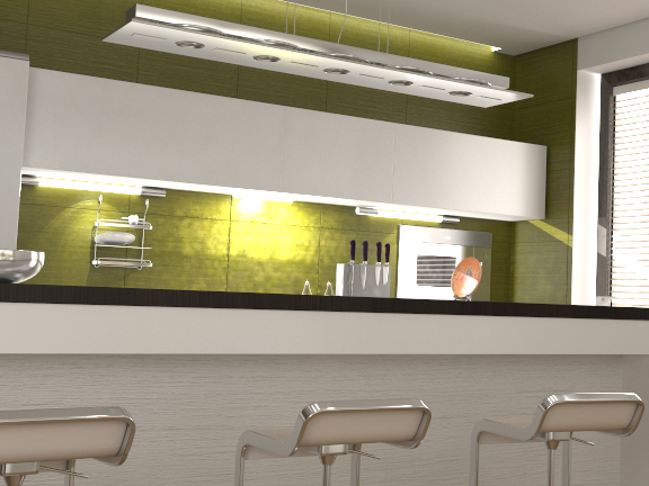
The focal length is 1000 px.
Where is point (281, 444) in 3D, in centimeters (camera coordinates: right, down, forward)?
(-11, 54, 271)

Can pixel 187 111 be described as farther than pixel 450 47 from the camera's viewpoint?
No

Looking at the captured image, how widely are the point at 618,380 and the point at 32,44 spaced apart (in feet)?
10.0

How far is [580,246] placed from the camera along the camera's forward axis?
558 cm

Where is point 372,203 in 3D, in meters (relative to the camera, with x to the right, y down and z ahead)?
(0.25, -0.21, 5.27)

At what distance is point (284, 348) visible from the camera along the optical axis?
10.8ft

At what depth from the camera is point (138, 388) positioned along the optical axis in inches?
129

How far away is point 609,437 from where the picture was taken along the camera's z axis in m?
4.24

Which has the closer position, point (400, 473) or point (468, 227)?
point (400, 473)

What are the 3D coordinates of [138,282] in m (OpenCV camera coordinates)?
(-0.89, 0.19, 4.95)

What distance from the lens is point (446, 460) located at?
383cm

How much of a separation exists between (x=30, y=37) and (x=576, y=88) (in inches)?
115

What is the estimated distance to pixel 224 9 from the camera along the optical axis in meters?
5.19

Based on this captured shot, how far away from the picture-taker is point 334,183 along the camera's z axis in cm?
509

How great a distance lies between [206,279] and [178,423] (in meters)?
1.83

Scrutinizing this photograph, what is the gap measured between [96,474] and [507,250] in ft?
11.2

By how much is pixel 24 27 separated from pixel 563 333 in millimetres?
2808

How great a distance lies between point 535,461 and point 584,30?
258 centimetres

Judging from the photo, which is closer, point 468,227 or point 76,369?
point 76,369

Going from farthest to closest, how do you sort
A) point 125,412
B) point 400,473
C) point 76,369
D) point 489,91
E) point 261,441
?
point 489,91 > point 400,473 > point 76,369 > point 261,441 > point 125,412

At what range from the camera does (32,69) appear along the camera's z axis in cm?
440

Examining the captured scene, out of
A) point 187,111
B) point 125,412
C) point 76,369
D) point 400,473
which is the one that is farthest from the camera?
point 187,111

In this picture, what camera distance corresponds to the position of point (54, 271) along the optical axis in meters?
4.76
